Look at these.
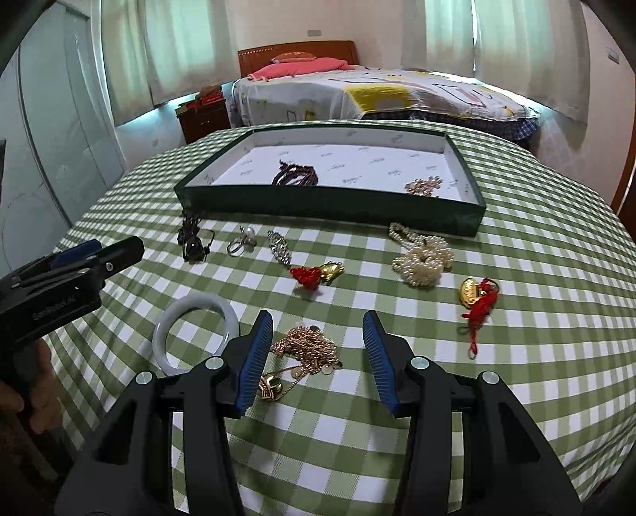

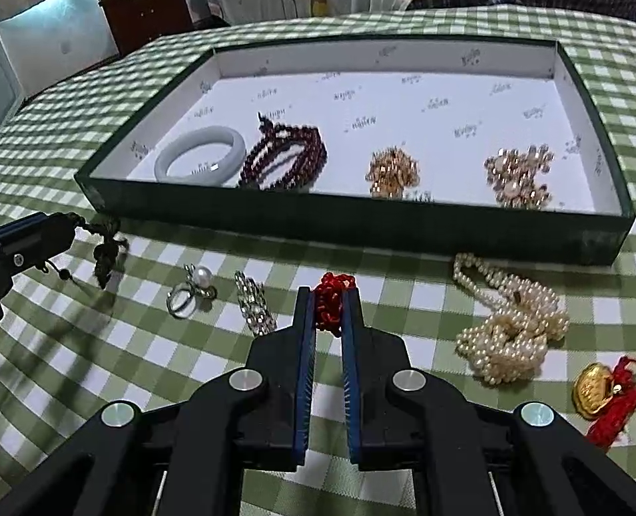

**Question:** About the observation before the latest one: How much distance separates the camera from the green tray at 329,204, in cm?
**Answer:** 21.3 centimeters.

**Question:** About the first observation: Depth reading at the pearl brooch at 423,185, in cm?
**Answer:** 23.1 centimeters.

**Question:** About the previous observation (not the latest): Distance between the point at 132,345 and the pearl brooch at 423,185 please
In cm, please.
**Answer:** 30.9 centimeters.

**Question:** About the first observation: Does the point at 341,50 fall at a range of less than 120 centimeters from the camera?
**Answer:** No.

